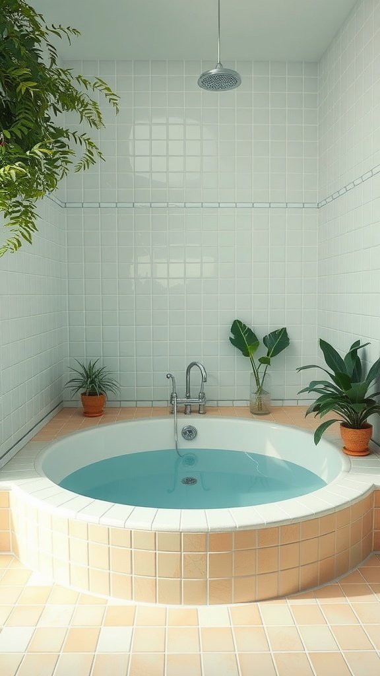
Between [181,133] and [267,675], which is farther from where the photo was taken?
[181,133]

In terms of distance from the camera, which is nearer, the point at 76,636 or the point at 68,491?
the point at 76,636

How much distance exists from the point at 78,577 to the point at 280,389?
7.65 feet

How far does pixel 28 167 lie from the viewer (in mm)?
2092

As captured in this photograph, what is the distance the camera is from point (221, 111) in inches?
157

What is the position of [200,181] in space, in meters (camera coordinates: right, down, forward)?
(0.08, -1.15, 4.02)

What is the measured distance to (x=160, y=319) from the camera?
13.4ft

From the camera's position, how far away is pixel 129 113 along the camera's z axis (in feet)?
13.1

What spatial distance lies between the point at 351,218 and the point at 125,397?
2.04 meters

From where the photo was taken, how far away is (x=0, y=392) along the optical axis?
2805 millimetres

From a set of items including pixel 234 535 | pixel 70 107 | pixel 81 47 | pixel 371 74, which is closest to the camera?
pixel 234 535

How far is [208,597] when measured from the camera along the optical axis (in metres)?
2.10

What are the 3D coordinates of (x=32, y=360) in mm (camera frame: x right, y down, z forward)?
(-968, 136, 3350)

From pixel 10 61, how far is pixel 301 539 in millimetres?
2203

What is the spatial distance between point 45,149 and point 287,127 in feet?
8.20

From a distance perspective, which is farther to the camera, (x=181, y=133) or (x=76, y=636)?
(x=181, y=133)

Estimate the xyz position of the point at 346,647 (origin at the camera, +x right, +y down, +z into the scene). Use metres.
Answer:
(0.53, 1.04, 1.84)

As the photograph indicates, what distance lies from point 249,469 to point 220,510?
128 cm

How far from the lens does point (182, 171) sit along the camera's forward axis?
158 inches

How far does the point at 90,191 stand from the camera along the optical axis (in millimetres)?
4020

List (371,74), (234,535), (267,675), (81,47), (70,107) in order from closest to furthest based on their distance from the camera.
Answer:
(267,675) < (234,535) < (70,107) < (371,74) < (81,47)

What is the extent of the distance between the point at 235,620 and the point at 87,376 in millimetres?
2185

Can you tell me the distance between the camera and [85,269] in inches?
160
